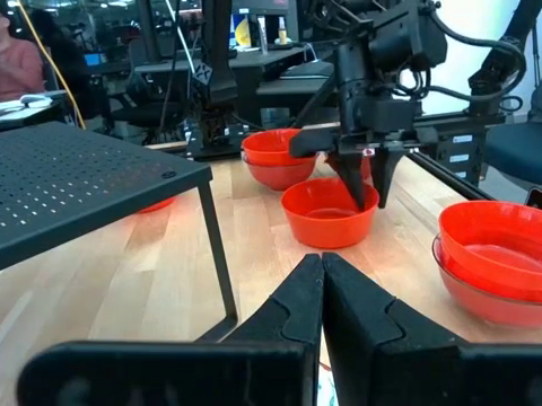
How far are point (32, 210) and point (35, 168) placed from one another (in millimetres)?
91

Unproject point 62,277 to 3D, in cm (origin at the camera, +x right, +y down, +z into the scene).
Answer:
(-23.7, 8.6, 42.4)

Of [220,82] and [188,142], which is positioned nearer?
[220,82]

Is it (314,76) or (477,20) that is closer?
(314,76)

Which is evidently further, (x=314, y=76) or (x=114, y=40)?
(x=114, y=40)

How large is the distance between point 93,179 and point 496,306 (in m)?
0.304

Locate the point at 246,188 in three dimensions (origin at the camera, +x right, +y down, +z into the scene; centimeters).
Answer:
(-3.9, -2.3, 60.4)

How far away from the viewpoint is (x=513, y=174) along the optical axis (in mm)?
1511

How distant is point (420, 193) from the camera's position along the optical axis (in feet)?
1.749

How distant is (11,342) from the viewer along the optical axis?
33.8cm

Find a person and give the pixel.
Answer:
(2,56)

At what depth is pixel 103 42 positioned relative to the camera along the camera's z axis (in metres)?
2.776

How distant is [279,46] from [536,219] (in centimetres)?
131.9

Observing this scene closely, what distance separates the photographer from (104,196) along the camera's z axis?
232 millimetres

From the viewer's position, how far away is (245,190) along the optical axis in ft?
1.982

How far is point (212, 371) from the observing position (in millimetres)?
35

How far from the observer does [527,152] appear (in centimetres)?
148.4

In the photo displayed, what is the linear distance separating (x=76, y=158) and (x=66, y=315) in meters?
0.161
